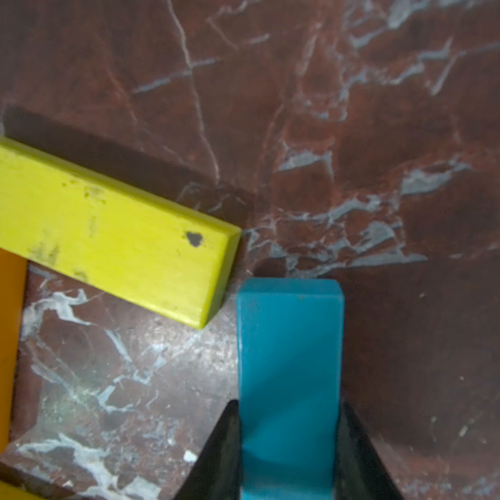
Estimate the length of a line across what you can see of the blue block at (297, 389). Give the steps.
Actual size: about 2.8 cm
Opposite edges: (239, 389), (338, 389)
Size in pixels = 338 - 239 = 99 px
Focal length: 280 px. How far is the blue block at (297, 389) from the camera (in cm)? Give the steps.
Distance from the camera = focal length * actual size / size in pixels = 280 * 2.8 / 99 = 7.9 cm
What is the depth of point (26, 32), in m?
0.088
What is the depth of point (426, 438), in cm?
9.4
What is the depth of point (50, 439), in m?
0.117
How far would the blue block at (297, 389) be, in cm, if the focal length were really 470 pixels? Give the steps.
Distance from the camera = focal length * actual size / size in pixels = 470 * 2.8 / 99 = 13.3 cm
